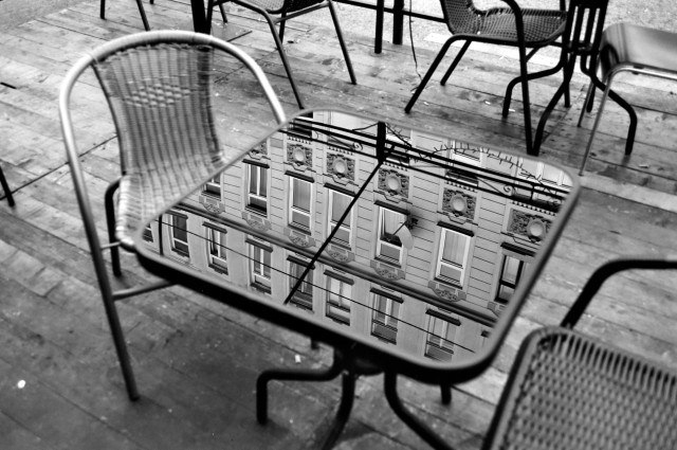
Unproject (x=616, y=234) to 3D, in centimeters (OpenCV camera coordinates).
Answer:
(101, 3, 258)

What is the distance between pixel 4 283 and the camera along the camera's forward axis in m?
2.34

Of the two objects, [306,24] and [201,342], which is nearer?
[201,342]

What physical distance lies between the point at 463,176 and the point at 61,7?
145 inches

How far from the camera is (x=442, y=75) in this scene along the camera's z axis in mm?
3736

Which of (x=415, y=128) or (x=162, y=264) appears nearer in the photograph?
(x=162, y=264)

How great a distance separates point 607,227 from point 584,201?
170 mm

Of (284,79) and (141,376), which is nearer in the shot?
(141,376)

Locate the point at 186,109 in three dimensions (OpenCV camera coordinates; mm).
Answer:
(-455, -346, 2123)

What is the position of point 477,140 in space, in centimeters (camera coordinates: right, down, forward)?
(62, -38, 316)

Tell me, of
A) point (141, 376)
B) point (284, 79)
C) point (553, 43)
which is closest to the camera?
point (141, 376)

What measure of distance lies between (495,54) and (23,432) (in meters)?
3.13

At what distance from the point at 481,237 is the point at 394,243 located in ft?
0.73

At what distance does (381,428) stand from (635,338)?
861mm

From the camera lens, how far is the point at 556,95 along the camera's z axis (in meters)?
3.13

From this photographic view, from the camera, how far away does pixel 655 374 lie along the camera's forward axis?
1392mm

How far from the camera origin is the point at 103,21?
4.39m

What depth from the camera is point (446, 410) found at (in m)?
1.90

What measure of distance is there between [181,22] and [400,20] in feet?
4.51

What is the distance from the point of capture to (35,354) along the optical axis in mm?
2074

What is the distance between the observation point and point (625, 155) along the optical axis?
3045mm

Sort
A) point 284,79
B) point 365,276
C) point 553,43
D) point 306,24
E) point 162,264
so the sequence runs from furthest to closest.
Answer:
1. point 306,24
2. point 284,79
3. point 553,43
4. point 365,276
5. point 162,264

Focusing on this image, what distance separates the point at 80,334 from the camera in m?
2.15
